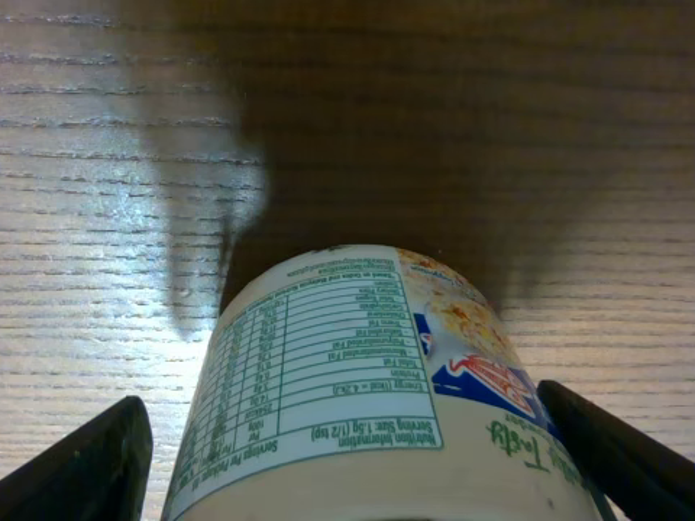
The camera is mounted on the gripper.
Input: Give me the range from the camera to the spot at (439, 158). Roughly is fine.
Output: It's roughly 9 cm from the lens.
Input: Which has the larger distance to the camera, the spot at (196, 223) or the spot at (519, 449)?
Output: That's the spot at (196, 223).
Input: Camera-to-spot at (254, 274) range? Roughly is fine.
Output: Close to 10 cm.
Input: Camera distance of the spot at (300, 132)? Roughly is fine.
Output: Approximately 9 cm.
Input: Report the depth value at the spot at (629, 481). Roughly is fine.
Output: The camera is 7 cm from the spot at (629, 481).
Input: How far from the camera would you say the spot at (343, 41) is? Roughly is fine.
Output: The depth is 8 cm.
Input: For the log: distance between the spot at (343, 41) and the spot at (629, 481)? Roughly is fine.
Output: About 8 cm.
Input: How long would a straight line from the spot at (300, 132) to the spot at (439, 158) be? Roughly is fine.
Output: It's about 3 cm.
